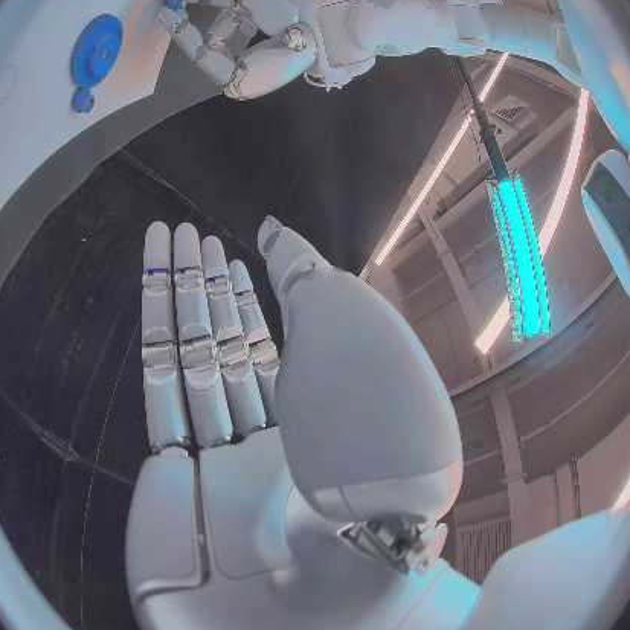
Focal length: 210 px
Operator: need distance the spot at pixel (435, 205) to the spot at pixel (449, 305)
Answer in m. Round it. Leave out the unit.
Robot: 1.3
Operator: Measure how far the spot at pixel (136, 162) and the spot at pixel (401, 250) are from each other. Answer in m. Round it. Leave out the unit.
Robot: 3.2
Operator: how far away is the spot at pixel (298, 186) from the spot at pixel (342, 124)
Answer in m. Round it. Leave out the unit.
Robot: 0.3
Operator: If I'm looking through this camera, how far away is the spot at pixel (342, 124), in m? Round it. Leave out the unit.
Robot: 0.7
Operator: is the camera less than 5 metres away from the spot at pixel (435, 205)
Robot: yes
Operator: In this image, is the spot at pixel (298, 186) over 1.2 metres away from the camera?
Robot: no
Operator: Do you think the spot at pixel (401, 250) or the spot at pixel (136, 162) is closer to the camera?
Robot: spot at pixel (136, 162)
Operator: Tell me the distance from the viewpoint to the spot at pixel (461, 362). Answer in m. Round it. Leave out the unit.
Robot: 2.2
